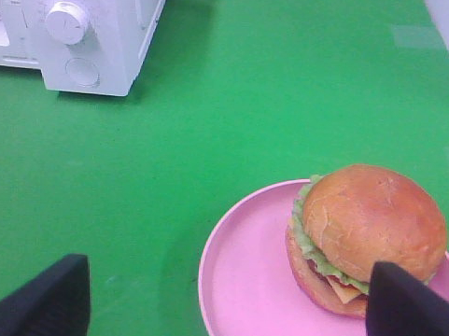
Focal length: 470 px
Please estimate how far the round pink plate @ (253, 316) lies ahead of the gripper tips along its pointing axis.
20.1 cm.
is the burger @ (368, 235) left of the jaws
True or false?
False.
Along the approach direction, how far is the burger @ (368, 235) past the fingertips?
17.2 cm.
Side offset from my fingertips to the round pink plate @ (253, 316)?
Right: 1.8 cm.
